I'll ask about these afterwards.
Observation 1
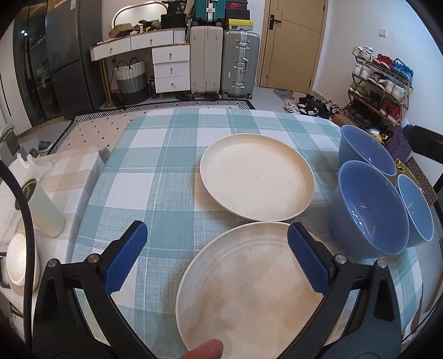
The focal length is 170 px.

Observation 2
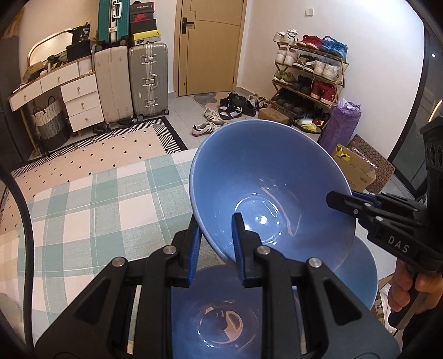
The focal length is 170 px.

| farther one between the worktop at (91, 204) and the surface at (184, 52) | the surface at (184, 52) |
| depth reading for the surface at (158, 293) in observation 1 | 18.4 centimeters |
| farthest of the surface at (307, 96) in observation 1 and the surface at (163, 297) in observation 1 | the surface at (307, 96) in observation 1 |
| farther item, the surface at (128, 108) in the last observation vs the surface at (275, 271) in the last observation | the surface at (128, 108) in the last observation |
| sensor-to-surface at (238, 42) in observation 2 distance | 219.9 centimeters |
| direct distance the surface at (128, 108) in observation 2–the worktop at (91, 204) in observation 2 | 169.0 centimeters |
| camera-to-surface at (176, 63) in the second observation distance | 209.3 centimeters |
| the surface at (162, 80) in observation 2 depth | 163.3 centimeters |
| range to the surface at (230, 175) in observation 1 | 35.1 centimeters |
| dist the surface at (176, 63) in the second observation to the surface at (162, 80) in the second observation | 73.8 centimeters |
